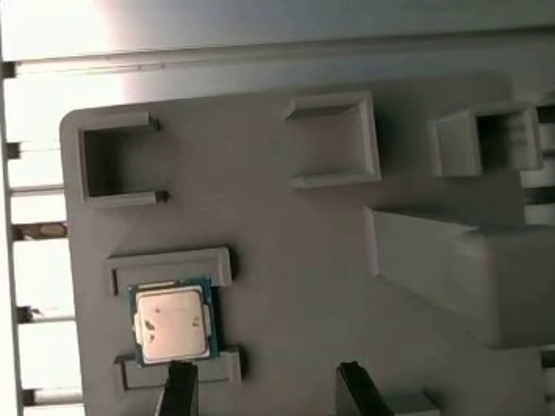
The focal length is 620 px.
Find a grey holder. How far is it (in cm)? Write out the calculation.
Position in the image: (502, 279)
Edge pixels: (467, 331), (478, 227)
Apparent size = sqrt((478 - 467)**2 + (331 - 227)**2) = 105 px
Actual size ~ 2.8 cm
Depth = focal length * actual size / apparent size = 620 * 2.8 / 105 = 16.5 cm
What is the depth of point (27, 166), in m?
0.302
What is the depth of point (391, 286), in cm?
29.3
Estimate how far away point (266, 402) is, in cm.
29.0
